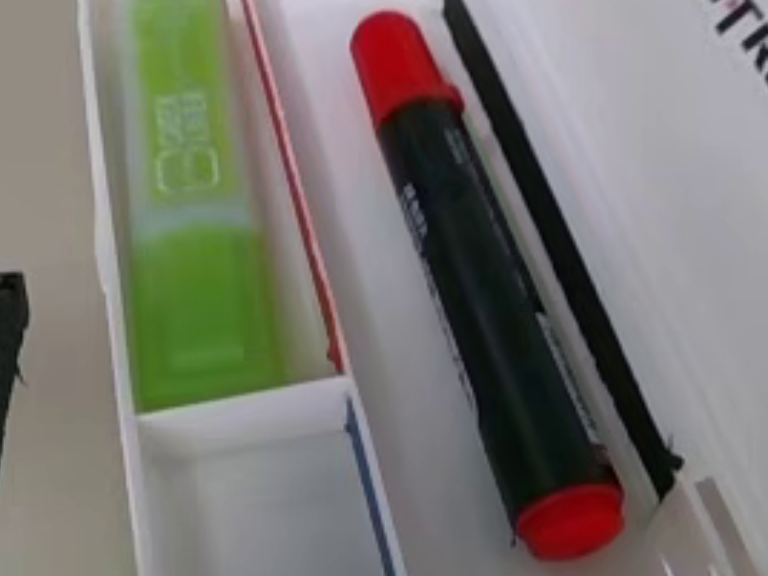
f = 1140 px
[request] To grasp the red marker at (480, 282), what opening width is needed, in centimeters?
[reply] 1.7 cm
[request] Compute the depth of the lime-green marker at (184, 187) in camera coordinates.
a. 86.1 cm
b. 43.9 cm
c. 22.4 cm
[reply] c
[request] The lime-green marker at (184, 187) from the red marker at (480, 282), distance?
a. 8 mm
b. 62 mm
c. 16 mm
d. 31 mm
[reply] b
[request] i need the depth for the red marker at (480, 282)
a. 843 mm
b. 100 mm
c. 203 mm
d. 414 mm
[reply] c
